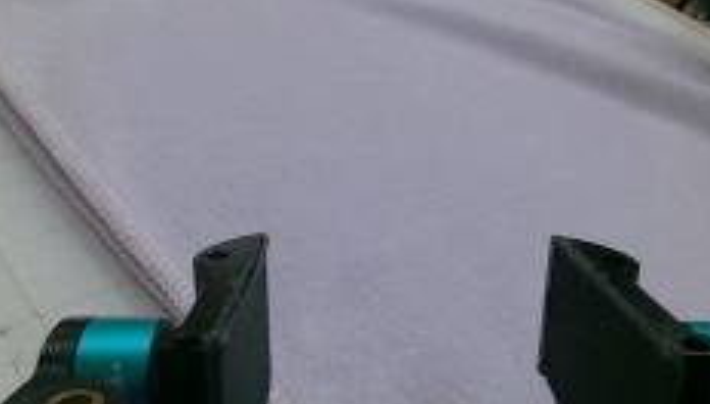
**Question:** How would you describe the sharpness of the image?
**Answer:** Somewhat soft and low in detail.

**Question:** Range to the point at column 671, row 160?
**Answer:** 29.6 cm, roughly.

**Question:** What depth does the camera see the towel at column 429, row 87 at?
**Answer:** 28.6 cm, roughly.

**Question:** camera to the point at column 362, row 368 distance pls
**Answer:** Depth: 16.0 cm.

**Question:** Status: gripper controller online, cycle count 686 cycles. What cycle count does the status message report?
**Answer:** 686 cycles

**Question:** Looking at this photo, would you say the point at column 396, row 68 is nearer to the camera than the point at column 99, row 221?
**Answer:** Nope.

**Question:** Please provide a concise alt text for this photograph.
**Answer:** A pale lavender cloth lies between the open black jaws of a gripper.

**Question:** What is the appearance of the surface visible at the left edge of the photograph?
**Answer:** It is a pale, whitish surface with faint lines.

